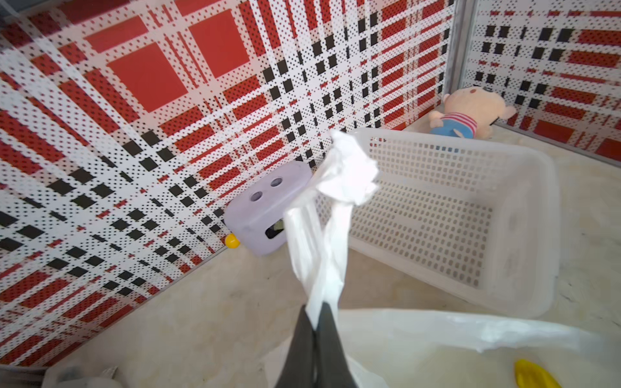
Operator: distance camera the spot at pixel x=401, y=32
Give it in cm. Digits only.
Robot: 50.4
Operator: whether the spot at pixel x=180, y=218 is farther from the viewer than the spot at pixel x=510, y=162
Answer yes or no.
Robot: Yes.
Operator: From the camera, how far is the spot at pixel x=549, y=251 in cm? Digits only.
Robot: 25.6
Operator: Estimate the camera's range to the spot at pixel x=138, y=294. Give it in cm. Digits only.
Robot: 50.4
Operator: The spot at pixel x=216, y=237 — depth in cm? Digits only.
Robot: 54.8
Operator: Looking at this photo, what's the depth of the spot at pixel x=74, y=250 in cm? Digits only.
Robot: 38.6
Operator: What is the Euclidean distance between the spot at pixel x=180, y=218 and the spot at pixel x=510, y=162 in cm? Digits only.
Robot: 63.3
